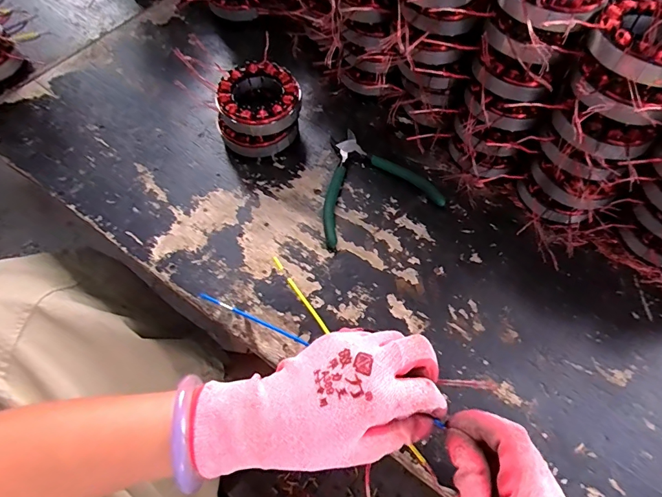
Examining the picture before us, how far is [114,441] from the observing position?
0.27 m

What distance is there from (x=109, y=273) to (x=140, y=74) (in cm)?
26.1

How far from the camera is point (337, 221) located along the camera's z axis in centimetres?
42.9

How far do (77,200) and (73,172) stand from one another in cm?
3.9

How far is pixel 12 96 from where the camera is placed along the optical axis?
1.716 ft

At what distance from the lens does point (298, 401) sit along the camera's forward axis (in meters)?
0.26

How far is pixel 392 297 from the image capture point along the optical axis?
0.39 m

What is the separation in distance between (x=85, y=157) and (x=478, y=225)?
1.447 ft

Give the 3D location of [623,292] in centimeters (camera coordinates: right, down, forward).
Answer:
(28.8, 4.3, 37.0)

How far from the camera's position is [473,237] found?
41.0 centimetres

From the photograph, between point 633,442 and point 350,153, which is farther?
point 350,153

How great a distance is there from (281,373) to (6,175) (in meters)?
1.21

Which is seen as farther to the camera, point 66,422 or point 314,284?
point 314,284

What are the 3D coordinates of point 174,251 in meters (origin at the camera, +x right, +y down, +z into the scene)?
(-0.152, 0.001, 0.419)

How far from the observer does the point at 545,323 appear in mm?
365

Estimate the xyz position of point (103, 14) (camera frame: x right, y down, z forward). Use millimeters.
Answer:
(-321, -335, 598)

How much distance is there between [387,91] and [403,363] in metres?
0.35

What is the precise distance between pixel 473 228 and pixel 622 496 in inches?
9.96

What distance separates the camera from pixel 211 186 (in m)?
0.46

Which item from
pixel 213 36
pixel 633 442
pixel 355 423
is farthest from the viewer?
pixel 213 36

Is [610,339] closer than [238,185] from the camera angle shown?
Yes

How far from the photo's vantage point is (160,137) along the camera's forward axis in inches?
19.11

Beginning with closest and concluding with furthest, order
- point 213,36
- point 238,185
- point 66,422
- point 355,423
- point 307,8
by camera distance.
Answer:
point 355,423 < point 66,422 < point 238,185 < point 307,8 < point 213,36
